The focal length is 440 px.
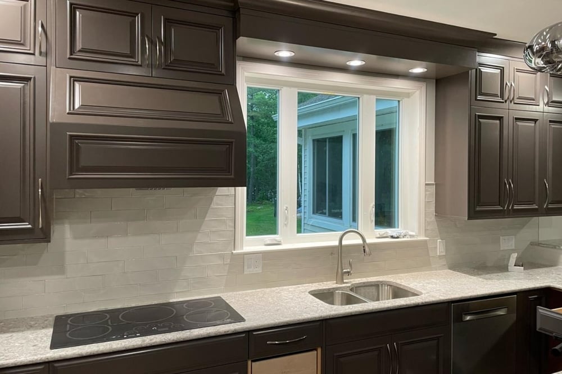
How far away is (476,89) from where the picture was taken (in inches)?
123

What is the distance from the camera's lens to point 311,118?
3.20 metres

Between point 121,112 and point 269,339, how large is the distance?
1.32 m

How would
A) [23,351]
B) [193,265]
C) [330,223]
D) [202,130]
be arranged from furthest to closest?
[330,223] → [193,265] → [202,130] → [23,351]

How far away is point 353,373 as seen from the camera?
2.44 metres

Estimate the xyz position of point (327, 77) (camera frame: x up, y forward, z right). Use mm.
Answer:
(762, 3066, 326)

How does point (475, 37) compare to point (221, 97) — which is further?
point (475, 37)

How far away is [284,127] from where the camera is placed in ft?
10.0

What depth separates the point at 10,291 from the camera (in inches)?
89.1

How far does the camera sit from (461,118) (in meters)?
3.17

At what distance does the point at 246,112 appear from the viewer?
289cm

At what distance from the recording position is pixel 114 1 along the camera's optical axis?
7.06 feet

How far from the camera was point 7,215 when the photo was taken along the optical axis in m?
1.95

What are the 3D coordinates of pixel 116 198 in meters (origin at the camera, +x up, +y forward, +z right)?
(-0.06, 2.47, -0.92)

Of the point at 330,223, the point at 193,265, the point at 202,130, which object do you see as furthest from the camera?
the point at 330,223

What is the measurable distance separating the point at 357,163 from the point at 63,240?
2.05m

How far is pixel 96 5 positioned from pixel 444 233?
2830 millimetres

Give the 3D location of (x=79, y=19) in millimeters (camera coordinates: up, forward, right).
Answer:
(794, 2092, -955)

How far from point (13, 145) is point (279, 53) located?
5.04 ft

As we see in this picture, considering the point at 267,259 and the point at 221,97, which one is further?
the point at 267,259

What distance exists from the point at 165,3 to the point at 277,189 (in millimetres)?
1380

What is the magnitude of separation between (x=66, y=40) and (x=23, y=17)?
0.19 m

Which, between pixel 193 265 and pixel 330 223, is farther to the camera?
pixel 330 223
